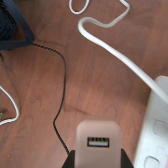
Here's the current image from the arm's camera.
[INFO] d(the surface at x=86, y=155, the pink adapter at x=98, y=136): 11 millimetres
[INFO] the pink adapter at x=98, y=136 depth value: 70 millimetres
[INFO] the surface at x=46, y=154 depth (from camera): 227 millimetres
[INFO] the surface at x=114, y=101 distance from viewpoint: 199 millimetres
